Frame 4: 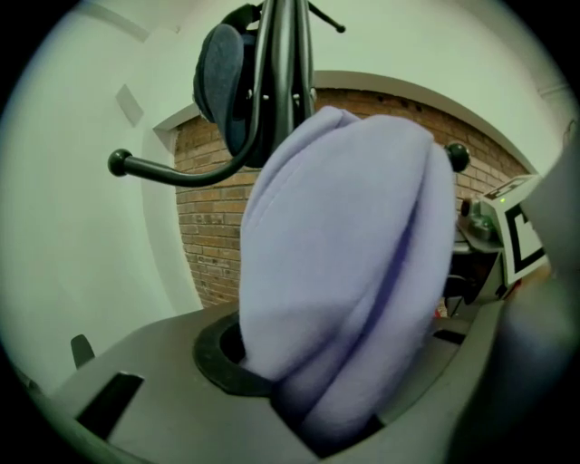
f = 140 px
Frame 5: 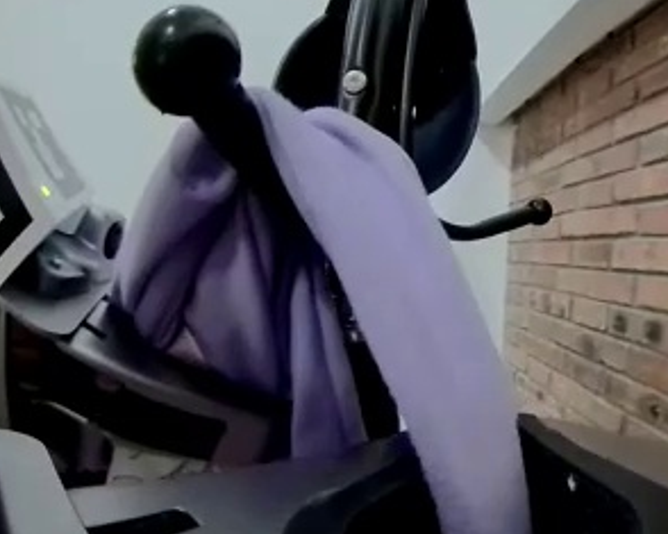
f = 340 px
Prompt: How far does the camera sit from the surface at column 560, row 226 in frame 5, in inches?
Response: 24.0 inches

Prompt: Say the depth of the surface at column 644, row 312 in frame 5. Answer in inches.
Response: 13.9 inches

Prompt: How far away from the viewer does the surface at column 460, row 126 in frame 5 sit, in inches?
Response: 8.4 inches

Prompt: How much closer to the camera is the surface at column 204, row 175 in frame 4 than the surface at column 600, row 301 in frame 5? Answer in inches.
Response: 14.8 inches

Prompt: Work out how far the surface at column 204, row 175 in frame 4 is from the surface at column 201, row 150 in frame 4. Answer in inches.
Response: 27.0 inches

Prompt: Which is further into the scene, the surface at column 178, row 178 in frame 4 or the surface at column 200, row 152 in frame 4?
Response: The surface at column 200, row 152 in frame 4

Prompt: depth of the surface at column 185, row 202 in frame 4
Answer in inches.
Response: 24.6 inches

